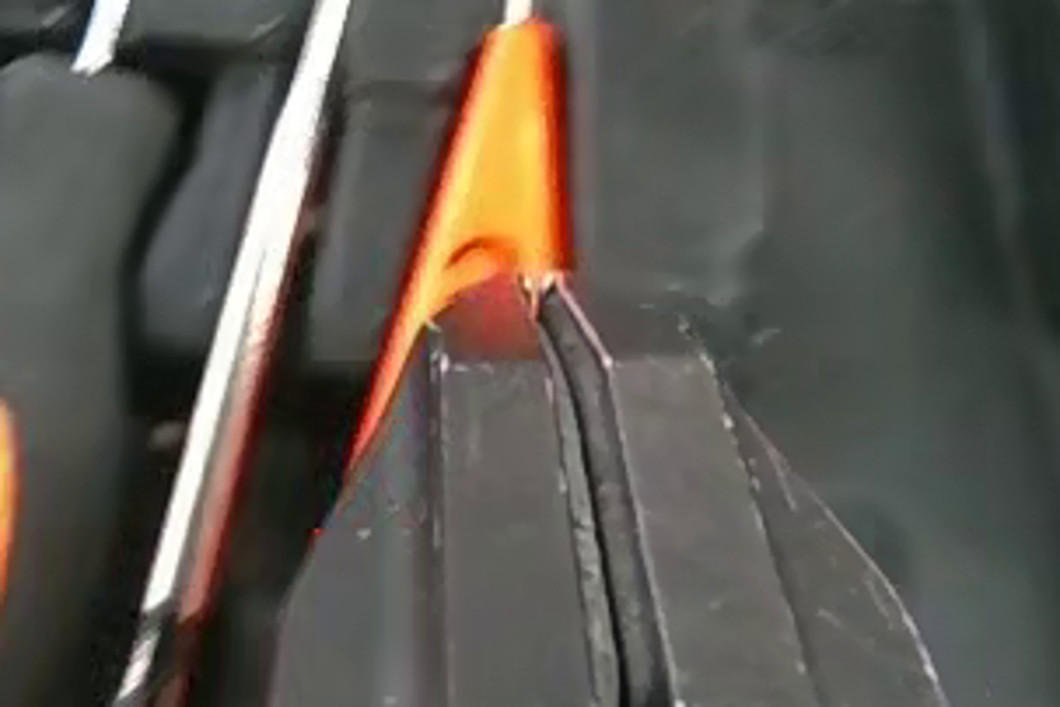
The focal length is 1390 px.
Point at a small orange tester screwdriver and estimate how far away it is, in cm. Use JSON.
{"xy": [491, 194], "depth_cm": 12.1}
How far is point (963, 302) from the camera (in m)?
0.134
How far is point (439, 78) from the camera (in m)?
0.131
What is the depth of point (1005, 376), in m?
0.131
